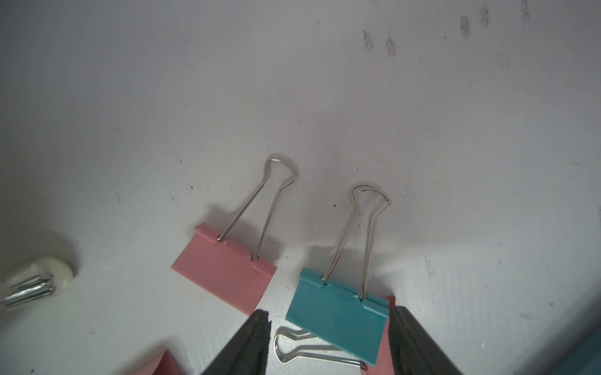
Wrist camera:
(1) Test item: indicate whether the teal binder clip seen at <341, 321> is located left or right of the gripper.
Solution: Right
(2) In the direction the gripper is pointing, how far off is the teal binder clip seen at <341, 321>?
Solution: 0.4 in
